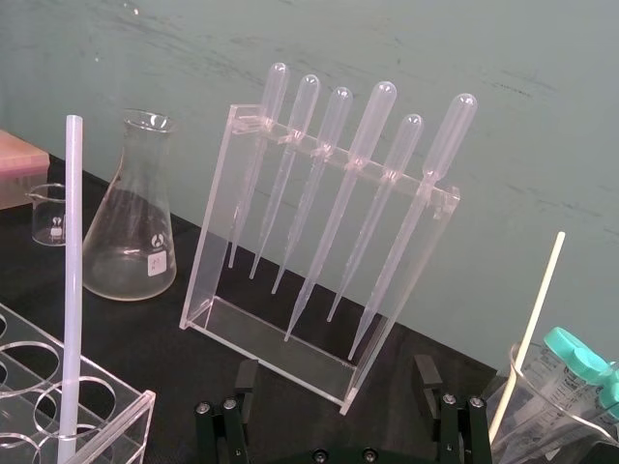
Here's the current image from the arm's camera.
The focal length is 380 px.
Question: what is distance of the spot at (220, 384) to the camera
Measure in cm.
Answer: 28.2 centimetres

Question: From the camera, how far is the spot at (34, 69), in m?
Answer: 0.832 metres

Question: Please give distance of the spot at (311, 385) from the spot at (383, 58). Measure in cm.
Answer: 50.0 centimetres

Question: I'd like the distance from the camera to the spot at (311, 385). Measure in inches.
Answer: 12.1 inches

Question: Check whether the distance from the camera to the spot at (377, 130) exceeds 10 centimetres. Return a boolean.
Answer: true

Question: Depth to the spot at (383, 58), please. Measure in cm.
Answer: 58.9 centimetres

